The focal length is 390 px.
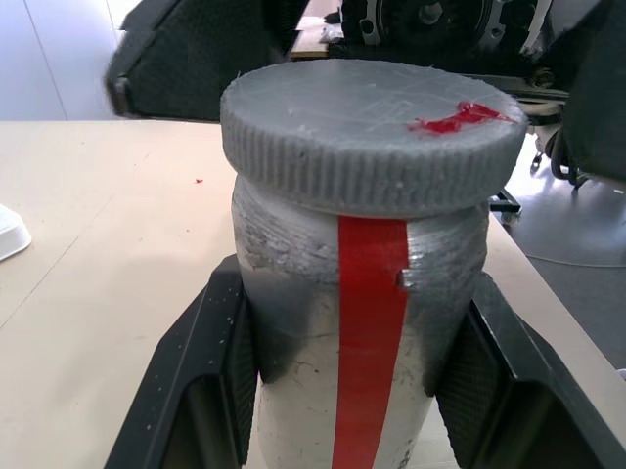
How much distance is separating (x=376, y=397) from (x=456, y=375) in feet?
0.05

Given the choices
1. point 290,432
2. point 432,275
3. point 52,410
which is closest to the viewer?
point 432,275

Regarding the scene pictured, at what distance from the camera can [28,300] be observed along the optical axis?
0.860ft

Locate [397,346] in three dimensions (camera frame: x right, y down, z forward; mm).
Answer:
(13, 18, 61)

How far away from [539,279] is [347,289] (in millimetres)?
318

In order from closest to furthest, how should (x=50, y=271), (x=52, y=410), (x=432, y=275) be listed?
(x=432, y=275)
(x=52, y=410)
(x=50, y=271)

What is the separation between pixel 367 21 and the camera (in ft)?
0.33

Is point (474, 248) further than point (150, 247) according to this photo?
No

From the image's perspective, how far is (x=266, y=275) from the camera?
61 millimetres

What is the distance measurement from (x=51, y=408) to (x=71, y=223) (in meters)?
0.20

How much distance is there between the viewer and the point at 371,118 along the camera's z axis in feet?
0.18

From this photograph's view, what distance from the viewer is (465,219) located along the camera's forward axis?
0.06 metres

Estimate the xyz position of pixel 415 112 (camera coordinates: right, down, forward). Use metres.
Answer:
(0.015, -0.018, 0.059)

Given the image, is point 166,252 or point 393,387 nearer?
point 393,387

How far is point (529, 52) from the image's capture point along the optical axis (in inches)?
3.64

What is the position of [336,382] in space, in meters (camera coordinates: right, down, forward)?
(0.003, 0.025, 0.066)

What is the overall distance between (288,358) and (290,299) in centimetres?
1.4

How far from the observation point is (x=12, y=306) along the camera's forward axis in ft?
0.84

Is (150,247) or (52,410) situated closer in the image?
(52,410)

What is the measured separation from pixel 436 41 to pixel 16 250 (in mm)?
342

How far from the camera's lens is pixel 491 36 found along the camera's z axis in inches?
3.80

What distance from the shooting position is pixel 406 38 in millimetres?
103
